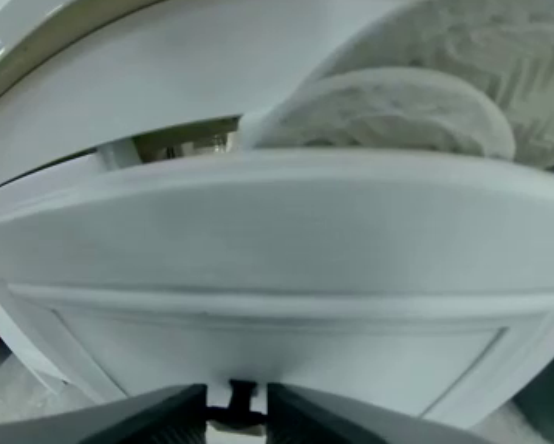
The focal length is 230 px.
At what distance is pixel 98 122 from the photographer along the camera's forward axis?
0.150 m

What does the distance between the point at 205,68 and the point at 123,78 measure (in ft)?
0.203

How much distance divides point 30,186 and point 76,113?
0.361 ft

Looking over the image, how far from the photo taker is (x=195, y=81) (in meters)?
0.141

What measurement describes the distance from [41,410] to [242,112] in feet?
3.196

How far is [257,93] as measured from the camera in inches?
5.72

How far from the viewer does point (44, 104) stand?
0.139 meters

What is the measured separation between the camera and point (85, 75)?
133mm

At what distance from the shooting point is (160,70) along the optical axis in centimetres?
13.7

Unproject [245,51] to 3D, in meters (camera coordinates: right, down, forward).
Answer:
(-0.016, -0.106, 0.133)

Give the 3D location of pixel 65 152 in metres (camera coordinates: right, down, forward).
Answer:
(-0.182, -0.072, 0.159)

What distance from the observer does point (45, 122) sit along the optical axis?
14.6cm

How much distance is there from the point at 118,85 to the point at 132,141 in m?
0.057

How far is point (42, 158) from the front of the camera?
16.0cm
